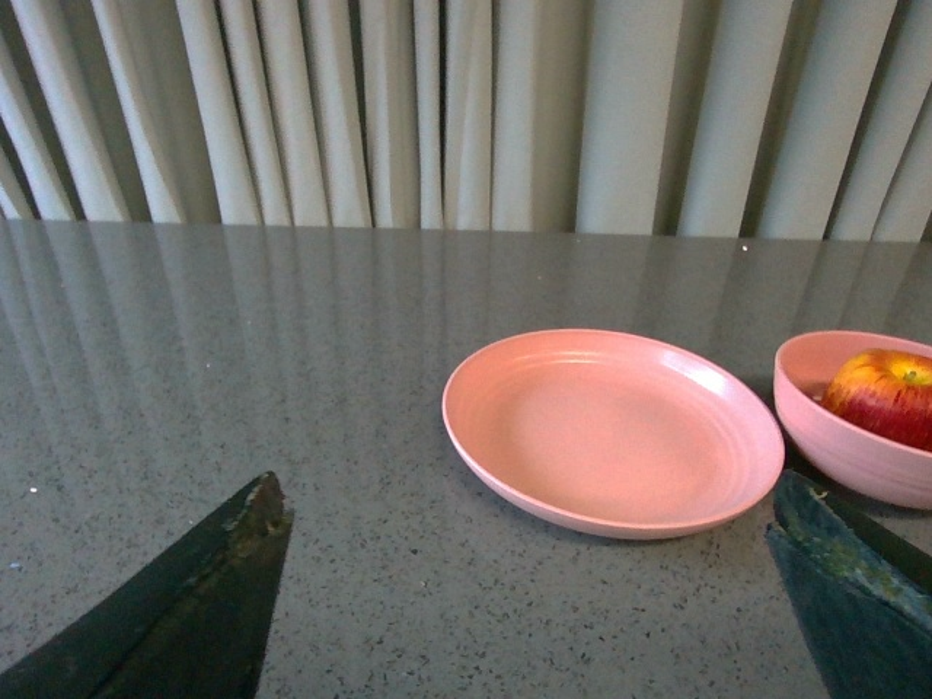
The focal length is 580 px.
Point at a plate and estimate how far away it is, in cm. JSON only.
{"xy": [619, 436], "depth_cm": 35.9}
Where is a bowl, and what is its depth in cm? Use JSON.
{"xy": [889, 472], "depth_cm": 28.0}
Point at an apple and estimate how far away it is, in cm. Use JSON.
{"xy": [878, 392], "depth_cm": 30.9}
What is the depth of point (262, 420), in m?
0.38
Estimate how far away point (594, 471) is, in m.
0.33
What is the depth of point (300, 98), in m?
0.66
